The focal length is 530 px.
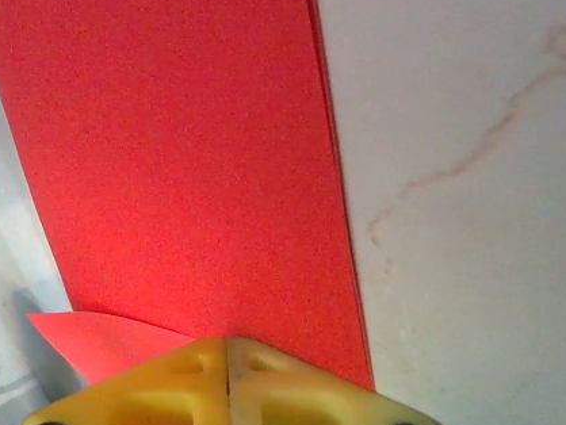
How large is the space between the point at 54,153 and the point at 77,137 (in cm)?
1.5

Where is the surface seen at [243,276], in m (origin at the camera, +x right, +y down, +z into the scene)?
(-0.006, 0.010, 0.084)

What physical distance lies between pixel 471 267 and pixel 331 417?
1.20 inches

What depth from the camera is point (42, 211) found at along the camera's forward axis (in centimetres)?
13.6

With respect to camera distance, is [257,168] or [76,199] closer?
[257,168]

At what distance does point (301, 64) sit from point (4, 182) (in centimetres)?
13.9

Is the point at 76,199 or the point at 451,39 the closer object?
the point at 451,39

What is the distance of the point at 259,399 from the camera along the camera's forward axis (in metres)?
0.072

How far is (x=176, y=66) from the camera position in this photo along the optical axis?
76mm

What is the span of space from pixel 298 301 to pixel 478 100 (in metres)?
0.039

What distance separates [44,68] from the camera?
105 mm

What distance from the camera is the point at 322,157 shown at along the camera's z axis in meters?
0.065

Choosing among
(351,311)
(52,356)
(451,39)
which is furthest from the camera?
(52,356)

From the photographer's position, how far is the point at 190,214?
0.088 metres

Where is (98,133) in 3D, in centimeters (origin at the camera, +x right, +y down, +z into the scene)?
(-3.6, -1.5, 9.9)

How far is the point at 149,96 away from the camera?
84mm

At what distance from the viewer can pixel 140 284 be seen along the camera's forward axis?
0.110m

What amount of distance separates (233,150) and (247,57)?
0.046 feet

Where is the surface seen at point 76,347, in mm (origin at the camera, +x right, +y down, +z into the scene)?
(-56, 37, 142)

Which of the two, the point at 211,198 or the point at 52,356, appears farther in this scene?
the point at 52,356

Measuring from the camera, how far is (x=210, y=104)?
0.244ft

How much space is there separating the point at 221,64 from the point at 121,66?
25mm

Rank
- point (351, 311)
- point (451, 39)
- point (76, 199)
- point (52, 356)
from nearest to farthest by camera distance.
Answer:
point (451, 39) < point (351, 311) < point (76, 199) < point (52, 356)
